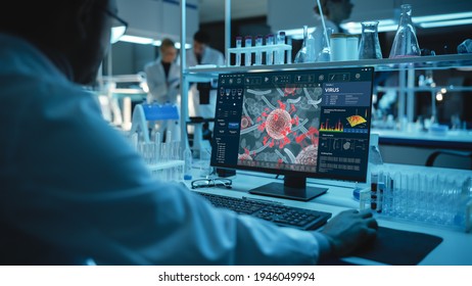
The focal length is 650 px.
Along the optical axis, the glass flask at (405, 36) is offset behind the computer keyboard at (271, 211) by 0.33 m.
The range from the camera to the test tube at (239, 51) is 2.43 m.
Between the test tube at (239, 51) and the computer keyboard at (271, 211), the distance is 0.81 m.
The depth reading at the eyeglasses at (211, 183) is 2.26 m.
